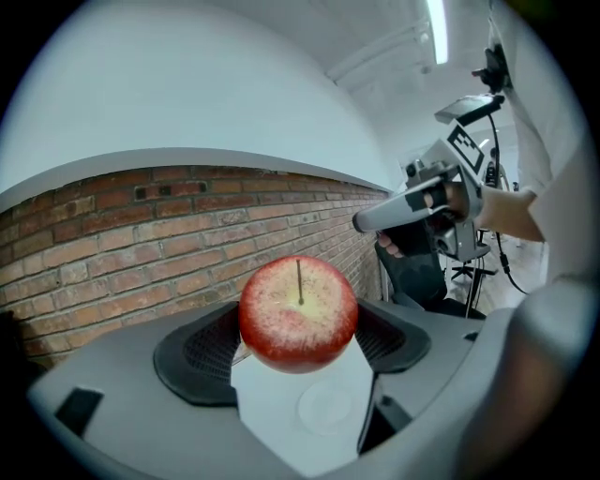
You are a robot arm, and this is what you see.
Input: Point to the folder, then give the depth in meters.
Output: I don't see the folder anywhere in the frame.
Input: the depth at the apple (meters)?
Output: roughly 0.063 m
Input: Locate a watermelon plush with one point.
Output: I can't see the watermelon plush here.
